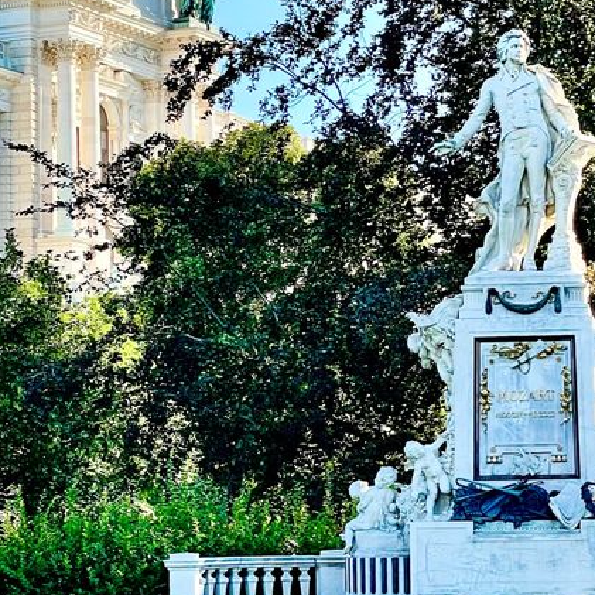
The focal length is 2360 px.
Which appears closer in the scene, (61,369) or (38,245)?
(61,369)

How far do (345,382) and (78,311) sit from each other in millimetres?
11699

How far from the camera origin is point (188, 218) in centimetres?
3380

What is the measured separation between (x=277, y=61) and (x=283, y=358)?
13.3 feet

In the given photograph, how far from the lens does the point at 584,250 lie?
29.9 meters

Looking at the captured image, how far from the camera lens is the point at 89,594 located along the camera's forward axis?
78.4 ft

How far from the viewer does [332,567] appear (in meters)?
22.7

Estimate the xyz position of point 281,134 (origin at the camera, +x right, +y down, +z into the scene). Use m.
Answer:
(-0.22, -2.28, 33.05)

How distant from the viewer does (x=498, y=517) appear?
67.0 ft

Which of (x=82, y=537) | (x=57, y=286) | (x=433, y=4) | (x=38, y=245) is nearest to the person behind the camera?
(x=82, y=537)

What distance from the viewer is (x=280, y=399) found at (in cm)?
3190

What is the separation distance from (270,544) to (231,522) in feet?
4.18

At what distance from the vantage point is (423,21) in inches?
1230

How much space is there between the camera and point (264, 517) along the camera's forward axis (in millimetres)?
27206

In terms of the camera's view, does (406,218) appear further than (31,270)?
No

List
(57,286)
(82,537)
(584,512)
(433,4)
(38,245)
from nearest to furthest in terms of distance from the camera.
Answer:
(584,512) → (82,537) → (433,4) → (57,286) → (38,245)

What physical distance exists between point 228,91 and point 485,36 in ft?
12.9

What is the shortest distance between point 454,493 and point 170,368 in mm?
13299

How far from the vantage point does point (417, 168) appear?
3090cm

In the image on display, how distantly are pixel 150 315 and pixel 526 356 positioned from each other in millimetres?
14453

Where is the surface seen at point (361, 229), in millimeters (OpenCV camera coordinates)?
(848, -904, 31390)

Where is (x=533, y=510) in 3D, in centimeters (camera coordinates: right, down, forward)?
(204, 185, 2036)

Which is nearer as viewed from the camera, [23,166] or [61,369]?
[61,369]
